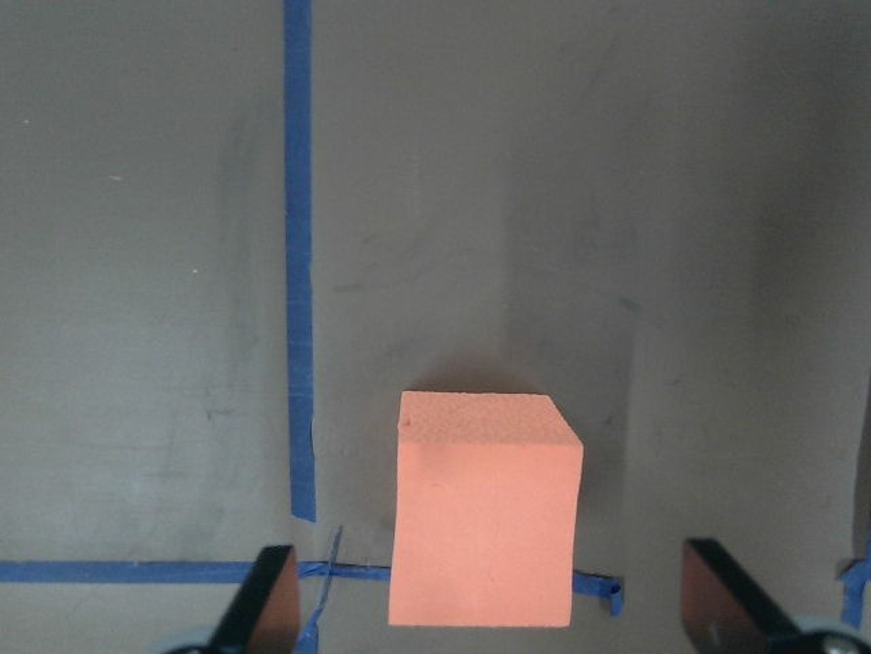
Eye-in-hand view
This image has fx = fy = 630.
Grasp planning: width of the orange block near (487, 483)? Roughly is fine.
0.06 m or so.
